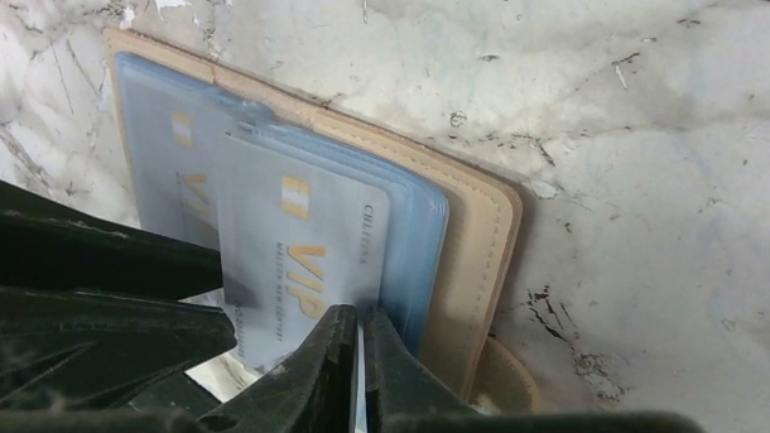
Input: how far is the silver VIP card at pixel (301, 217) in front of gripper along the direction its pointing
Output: 0.7 inches
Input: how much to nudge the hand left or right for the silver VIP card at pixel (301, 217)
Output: left 0.6 inches
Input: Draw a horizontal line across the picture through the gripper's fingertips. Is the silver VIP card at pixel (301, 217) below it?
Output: no
